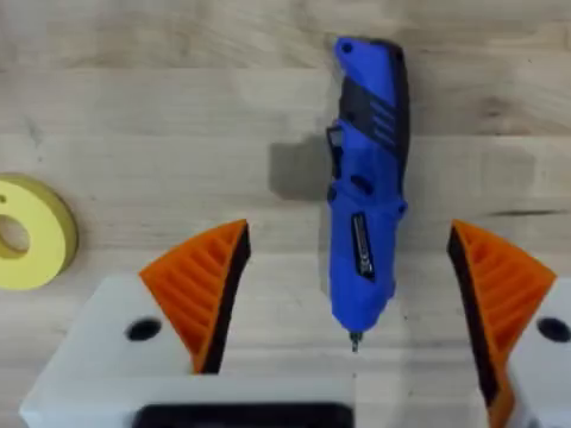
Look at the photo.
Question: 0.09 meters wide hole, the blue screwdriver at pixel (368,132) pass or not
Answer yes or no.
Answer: yes

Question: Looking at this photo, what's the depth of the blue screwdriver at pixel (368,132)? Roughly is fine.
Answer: 0.28 meters

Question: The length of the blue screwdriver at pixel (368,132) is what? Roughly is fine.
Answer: 0.20 meters

